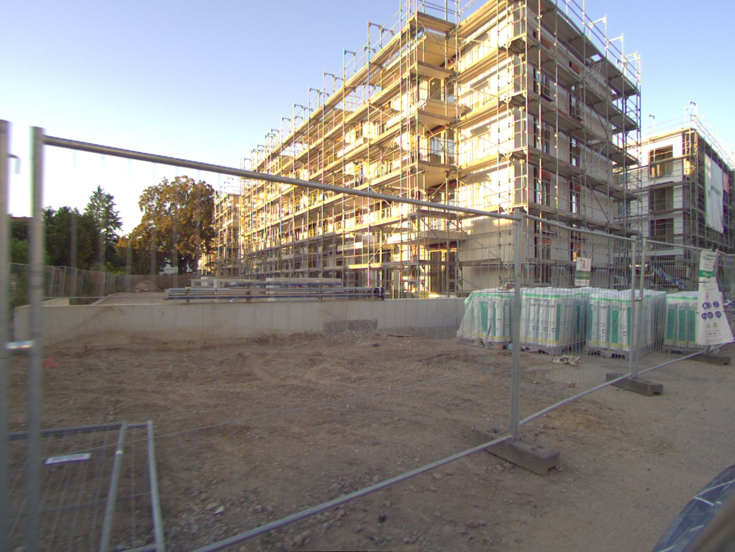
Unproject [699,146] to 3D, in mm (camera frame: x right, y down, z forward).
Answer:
(25717, -9650, 36803)

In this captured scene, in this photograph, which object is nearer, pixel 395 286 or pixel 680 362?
pixel 680 362

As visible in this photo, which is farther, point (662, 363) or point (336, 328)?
point (336, 328)

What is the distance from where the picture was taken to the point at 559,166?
18481 mm

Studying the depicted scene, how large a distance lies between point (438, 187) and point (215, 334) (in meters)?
16.2

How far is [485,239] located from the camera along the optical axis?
66.2 feet

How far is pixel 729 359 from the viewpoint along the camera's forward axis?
27.6 ft

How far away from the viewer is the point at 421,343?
9711 mm

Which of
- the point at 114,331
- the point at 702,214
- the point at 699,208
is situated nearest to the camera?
the point at 114,331

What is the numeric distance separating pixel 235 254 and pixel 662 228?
5215 cm

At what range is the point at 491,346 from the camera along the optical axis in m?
9.43

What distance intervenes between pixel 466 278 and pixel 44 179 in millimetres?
20452

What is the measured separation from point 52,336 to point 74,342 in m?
0.38

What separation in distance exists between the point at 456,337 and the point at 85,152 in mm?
9622

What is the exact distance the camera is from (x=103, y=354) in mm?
7979

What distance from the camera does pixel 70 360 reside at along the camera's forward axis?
24.3 ft

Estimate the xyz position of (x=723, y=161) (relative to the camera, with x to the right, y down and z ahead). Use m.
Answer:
(35.96, -11.14, 48.11)

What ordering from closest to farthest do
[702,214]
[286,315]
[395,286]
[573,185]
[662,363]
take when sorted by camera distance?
[662,363] → [286,315] → [573,185] → [395,286] → [702,214]

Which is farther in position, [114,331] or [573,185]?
[573,185]

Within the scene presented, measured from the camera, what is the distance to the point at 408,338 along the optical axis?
10.6 m

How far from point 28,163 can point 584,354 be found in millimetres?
8965

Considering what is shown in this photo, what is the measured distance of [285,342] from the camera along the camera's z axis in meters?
9.75

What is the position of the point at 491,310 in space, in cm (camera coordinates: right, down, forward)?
(253, 67, 949)
